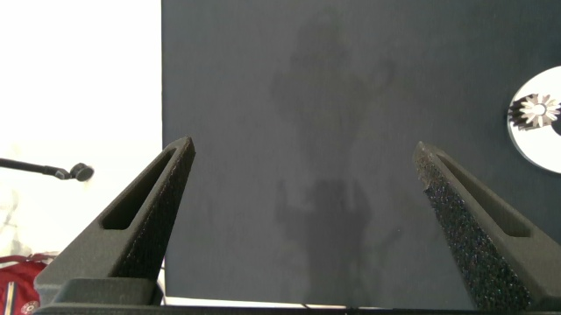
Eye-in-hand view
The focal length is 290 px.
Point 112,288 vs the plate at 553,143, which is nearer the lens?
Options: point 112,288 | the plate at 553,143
point 112,288
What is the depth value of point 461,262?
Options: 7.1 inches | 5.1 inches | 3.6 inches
3.6 inches
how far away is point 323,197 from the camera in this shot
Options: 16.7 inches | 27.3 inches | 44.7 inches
16.7 inches
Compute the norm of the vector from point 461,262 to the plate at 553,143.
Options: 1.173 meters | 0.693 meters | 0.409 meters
0.409 meters
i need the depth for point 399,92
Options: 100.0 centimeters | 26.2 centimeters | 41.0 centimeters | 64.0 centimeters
41.0 centimeters
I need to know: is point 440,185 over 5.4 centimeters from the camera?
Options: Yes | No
Yes
